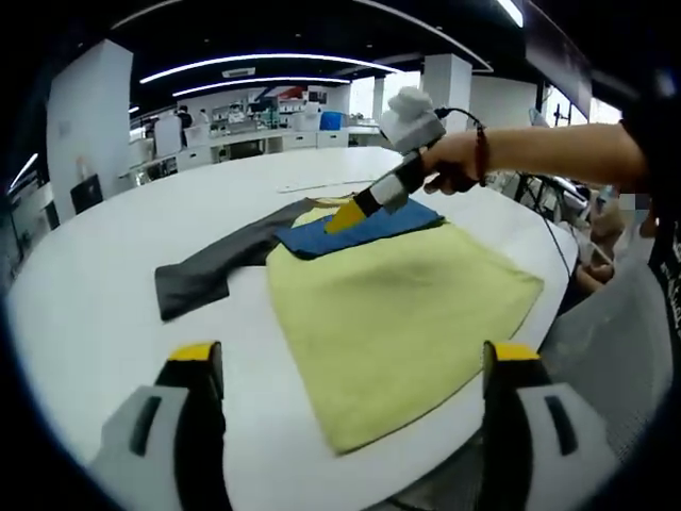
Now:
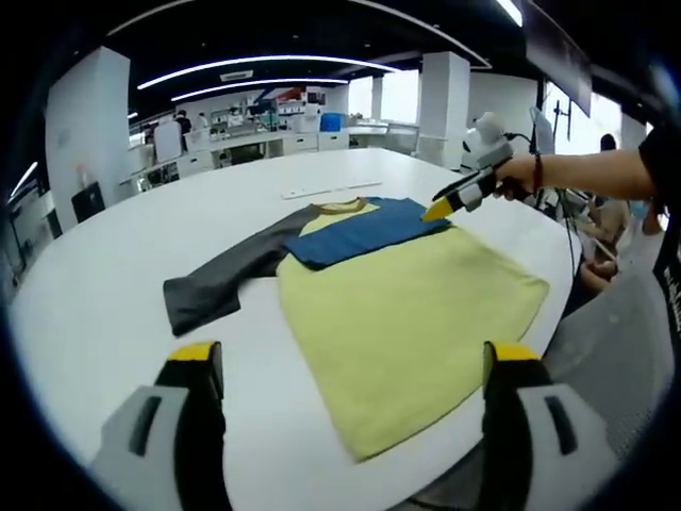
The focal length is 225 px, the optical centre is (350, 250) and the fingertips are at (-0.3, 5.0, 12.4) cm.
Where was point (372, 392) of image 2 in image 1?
[357, 384]
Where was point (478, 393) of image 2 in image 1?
[474, 391]
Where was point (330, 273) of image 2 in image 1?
[320, 263]
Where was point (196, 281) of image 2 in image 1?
[188, 268]
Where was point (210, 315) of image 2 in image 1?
[199, 301]
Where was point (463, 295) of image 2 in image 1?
[454, 290]
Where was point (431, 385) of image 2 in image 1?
[417, 379]
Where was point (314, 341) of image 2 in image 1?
[301, 330]
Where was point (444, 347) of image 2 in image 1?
[432, 341]
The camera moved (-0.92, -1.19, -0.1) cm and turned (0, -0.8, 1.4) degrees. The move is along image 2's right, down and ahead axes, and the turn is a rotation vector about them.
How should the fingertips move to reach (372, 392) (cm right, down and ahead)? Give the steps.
Same point in image 1: (357, 384)
Lens distortion: too large to triangulate
Depth ≈ 16.9 cm
Right of the camera ≈ 2.0 cm
Down from the camera ≈ 12.5 cm
Offset = (right, down, depth) - fingertips = (2.0, 12.5, 16.9) - (-0.3, 5.0, 12.4) = (2.3, 7.5, 4.5) cm
Between the fingers? no
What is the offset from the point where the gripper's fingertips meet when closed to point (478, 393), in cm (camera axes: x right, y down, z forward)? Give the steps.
Same point in image 1: (474, 391)
Lens distortion: too large to triangulate
Depth ≈ 15.6 cm
Right of the camera ≈ 12.2 cm
Down from the camera ≈ 13.6 cm
Offset = (right, down, depth) - fingertips = (12.2, 13.6, 15.6) - (-0.3, 5.0, 12.4) = (12.5, 8.6, 3.2) cm
Between the fingers? no
